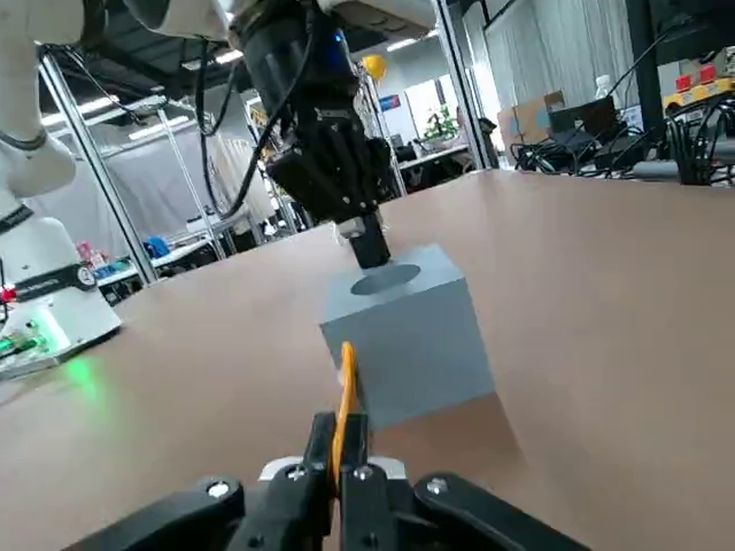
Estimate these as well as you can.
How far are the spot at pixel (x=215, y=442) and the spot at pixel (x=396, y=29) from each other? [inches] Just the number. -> 12.7
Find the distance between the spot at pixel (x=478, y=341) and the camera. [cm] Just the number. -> 26.6
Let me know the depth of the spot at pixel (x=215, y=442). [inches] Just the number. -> 13.1
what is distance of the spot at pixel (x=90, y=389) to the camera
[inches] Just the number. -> 22.2
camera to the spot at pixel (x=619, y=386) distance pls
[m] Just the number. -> 0.246
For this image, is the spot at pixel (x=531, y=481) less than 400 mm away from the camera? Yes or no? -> Yes
